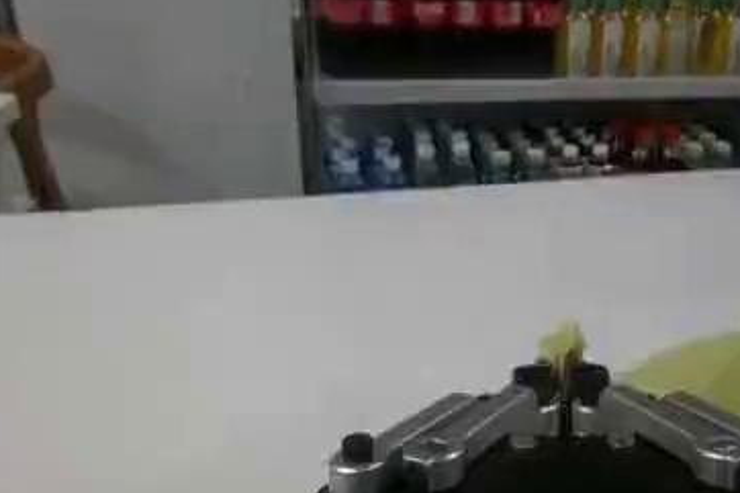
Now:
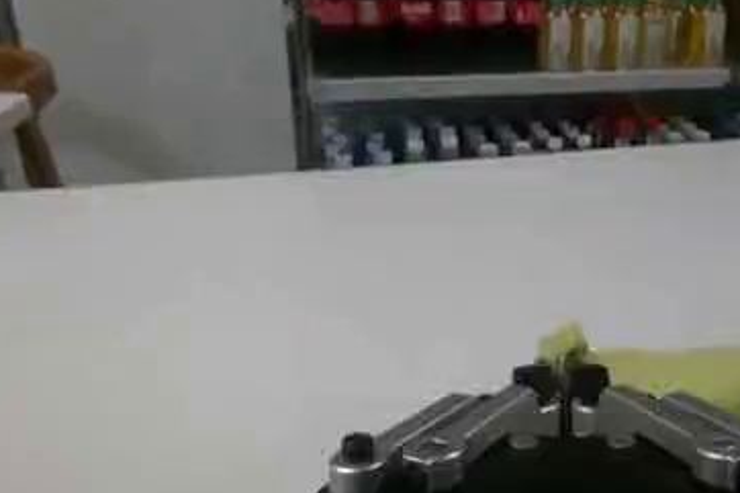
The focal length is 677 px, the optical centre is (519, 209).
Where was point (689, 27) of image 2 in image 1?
[713, 33]
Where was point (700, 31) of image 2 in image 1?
[724, 38]
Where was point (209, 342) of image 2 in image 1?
[188, 421]
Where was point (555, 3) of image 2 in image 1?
[573, 5]
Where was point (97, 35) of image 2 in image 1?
[98, 29]
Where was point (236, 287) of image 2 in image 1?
[224, 344]
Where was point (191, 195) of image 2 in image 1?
[180, 221]
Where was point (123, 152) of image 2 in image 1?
[124, 149]
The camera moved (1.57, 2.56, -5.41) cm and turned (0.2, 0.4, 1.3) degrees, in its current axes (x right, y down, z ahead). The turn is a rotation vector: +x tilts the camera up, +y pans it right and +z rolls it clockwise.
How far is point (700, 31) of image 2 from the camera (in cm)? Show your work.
Same point in image 1: (724, 38)
Lens distortion: small
Corrected for the turn = (724, 38) rotated by (-0.2, -0.4, -1.3) degrees = (715, 36)
Shift in x = 715 - 700 = 15 px
Pixels from centre = 715 - 519 = 196 px
Depth = (focal length · move right - pixels from centre · move ahead) / shift = (677 · 1.57 - 196 · (-5.41)) / 15 = (1062.89 - (-1060.36)) / 15 = 2123.25 / 15 = 141.6 cm
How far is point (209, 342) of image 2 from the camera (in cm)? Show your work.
Same point in image 1: (188, 421)
Lens distortion: small
Corrected for the turn = (188, 421) rotated by (-0.2, -0.4, -1.3) degrees = (187, 432)
Shift in y = 432 - 342 = 90 px
Pixels from centre = 432 - 209 = 223 px
Depth = (focal length · move down - pixels from centre · move ahead) / shift = (677 · 2.56 - 223 · (-5.41)) / 90 = (1733.12 - (-1206.43)) / 90 = 2939.55 / 90 = 32.7 cm
